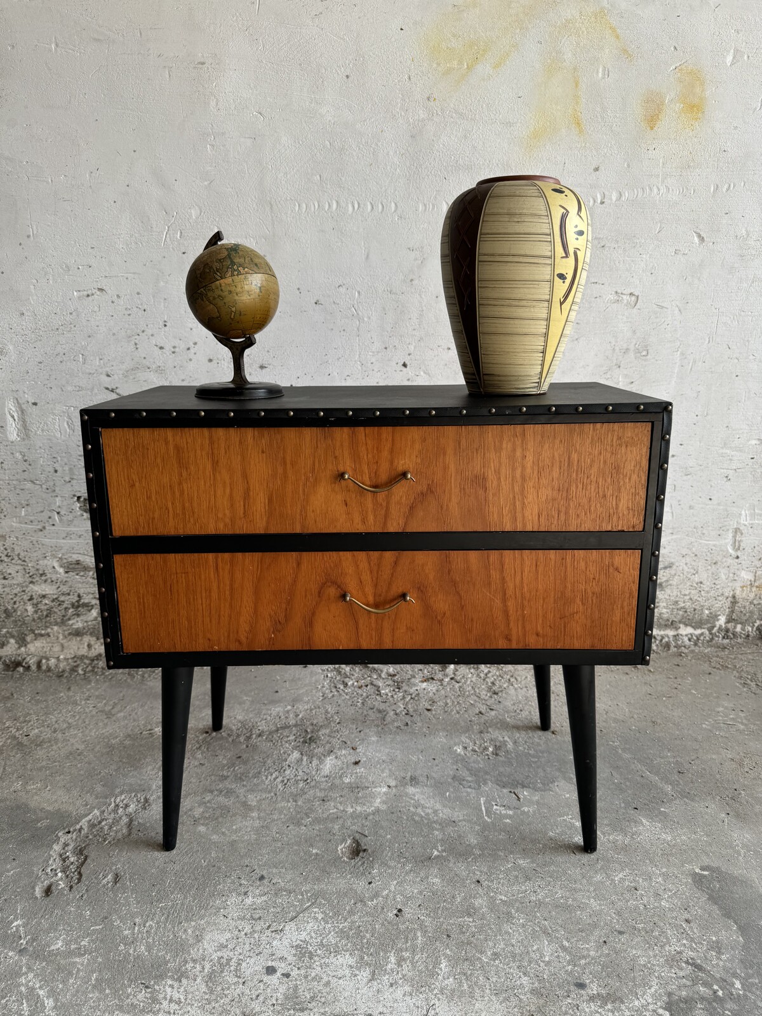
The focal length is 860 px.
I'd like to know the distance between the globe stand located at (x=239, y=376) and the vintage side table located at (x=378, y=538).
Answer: From the globe stand located at (x=239, y=376) to the vintage side table located at (x=378, y=538) it is 30.8 cm.
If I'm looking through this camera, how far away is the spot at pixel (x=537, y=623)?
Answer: Measured from the camera, the spot at pixel (x=537, y=623) is 105.6 cm away.
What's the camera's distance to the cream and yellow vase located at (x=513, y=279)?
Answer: The cream and yellow vase located at (x=513, y=279) sits 103.4 cm from the camera.
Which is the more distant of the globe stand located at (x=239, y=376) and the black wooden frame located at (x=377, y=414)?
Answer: Of the globe stand located at (x=239, y=376) and the black wooden frame located at (x=377, y=414), the one sitting further away is the globe stand.
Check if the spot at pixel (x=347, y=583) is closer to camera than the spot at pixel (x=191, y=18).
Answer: yep
